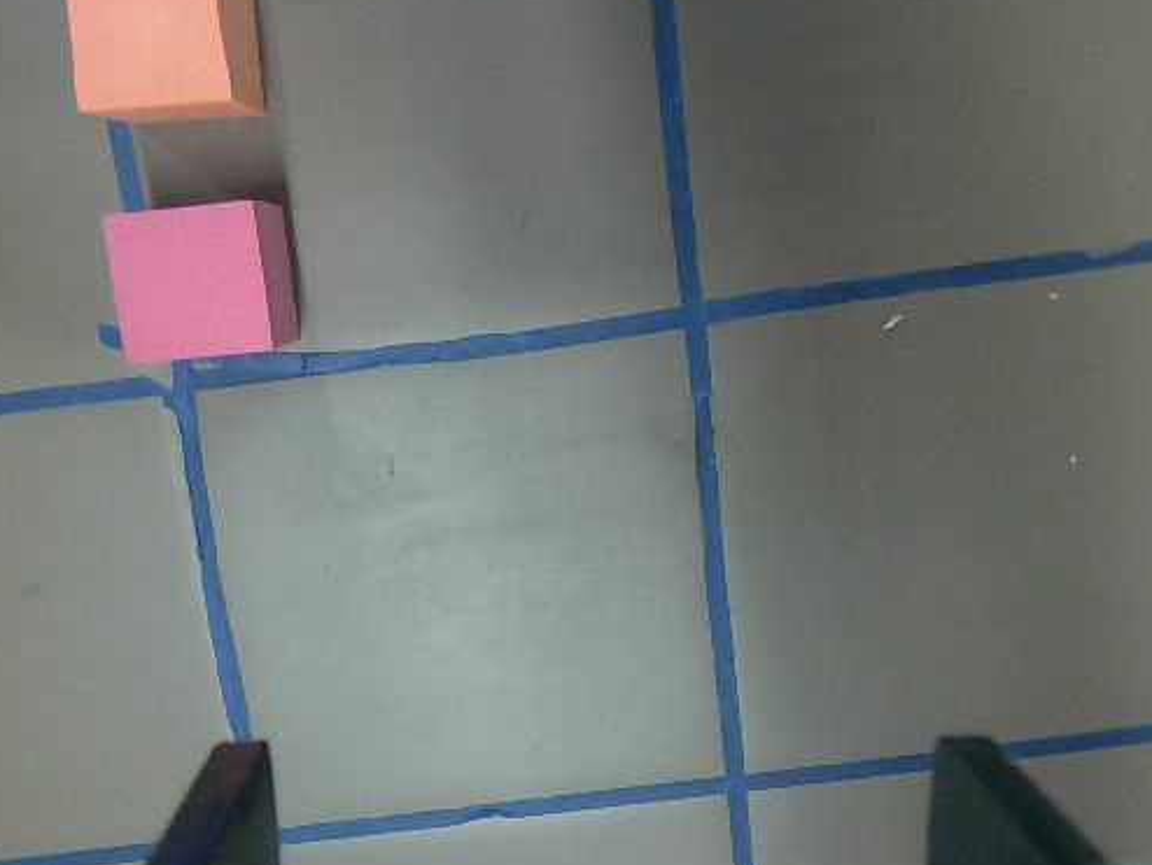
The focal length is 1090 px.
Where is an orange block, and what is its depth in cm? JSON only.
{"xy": [162, 10], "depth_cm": 40.7}
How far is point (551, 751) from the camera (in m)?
0.55
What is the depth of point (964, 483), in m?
0.51
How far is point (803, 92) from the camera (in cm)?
47.1
